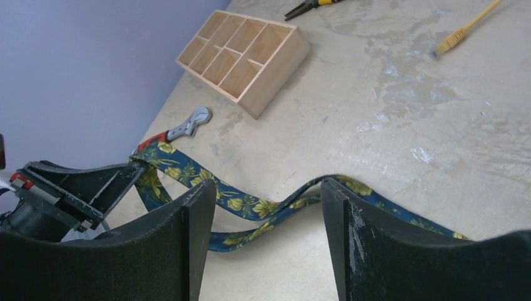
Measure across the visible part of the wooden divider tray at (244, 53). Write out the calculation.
Real size: about 15.7 cm
Opposite edges: (216, 90), (269, 20)
Size in the image = sqrt((269 - 216)^2 + (90 - 20)^2) = 88 px
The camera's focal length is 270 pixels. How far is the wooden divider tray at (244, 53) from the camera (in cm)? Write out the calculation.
Distance from the camera = focal length * real size / size in the image = 270 * 15.7 / 88 = 48.2 cm
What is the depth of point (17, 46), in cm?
53.7
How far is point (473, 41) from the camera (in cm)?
31.9
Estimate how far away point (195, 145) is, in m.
0.545
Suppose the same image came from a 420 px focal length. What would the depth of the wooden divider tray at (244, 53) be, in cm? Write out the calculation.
Distance from the camera = focal length * real size / size in the image = 420 * 15.7 / 88 = 74.9 cm
